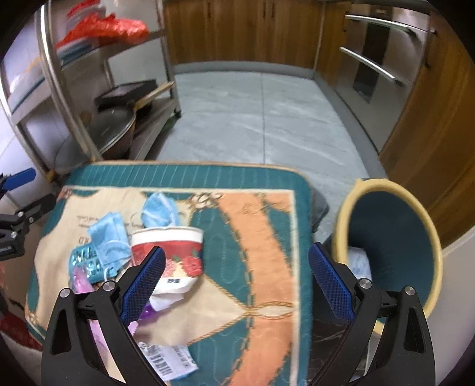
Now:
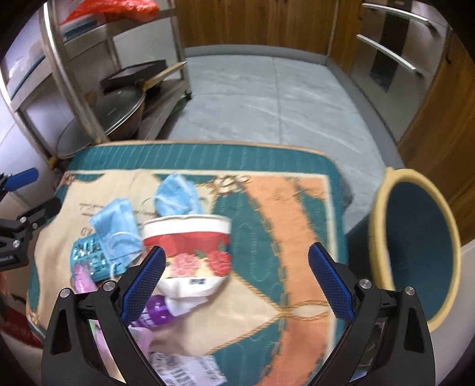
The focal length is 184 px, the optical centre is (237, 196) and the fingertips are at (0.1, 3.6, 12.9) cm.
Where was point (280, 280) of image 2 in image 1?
[247, 283]
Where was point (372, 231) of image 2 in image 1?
[335, 239]
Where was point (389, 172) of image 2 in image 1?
[358, 183]
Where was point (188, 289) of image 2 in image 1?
[166, 287]
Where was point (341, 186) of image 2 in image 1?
[312, 198]
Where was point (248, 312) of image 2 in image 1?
[219, 310]
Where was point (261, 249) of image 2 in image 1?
[230, 256]
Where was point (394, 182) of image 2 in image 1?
[362, 192]
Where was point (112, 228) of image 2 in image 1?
[105, 237]
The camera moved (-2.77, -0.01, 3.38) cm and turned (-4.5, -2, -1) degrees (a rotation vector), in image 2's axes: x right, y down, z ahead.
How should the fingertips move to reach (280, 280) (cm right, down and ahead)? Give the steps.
Match in image 1: (247, 283)
Lens distortion: too large to triangulate
Estimated depth ≈ 16.9 cm
Right of the camera ≈ 4.4 cm
Down from the camera ≈ 8.5 cm
Offset = (right, down, depth) − fingertips = (4.4, 8.5, 16.9) − (0.1, 3.6, 12.9) = (4.3, 4.9, 4.0) cm
Between the fingers? no
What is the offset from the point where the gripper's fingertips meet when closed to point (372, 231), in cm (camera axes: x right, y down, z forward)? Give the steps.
Match in image 1: (335, 239)
Lens distortion: too large to triangulate
Estimated depth ≈ 16.2 cm
Right of the camera ≈ 15.1 cm
Down from the camera ≈ 4.0 cm
Offset = (right, down, depth) − fingertips = (15.1, 4.0, 16.2) − (0.1, 3.6, 12.9) = (15.0, 0.4, 3.3) cm
Between the fingers? no
